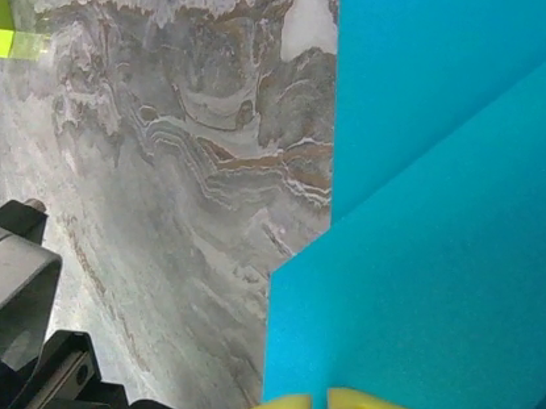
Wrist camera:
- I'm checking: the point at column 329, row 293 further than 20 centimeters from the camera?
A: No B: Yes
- A
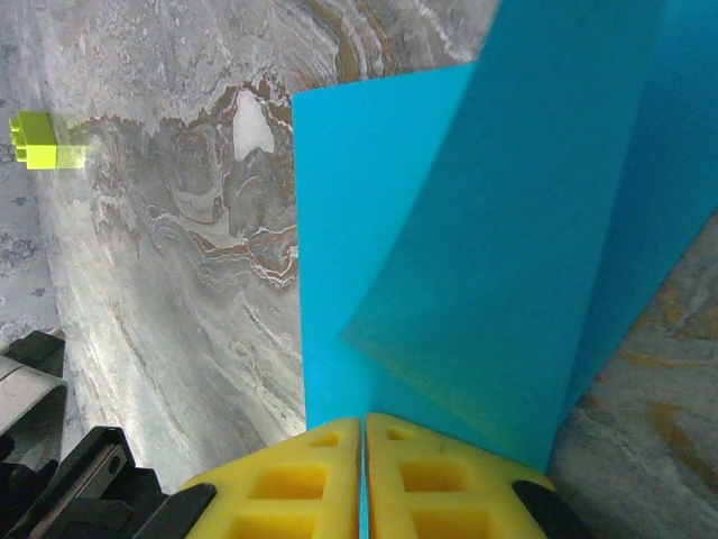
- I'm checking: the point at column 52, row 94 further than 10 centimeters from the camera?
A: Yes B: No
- A
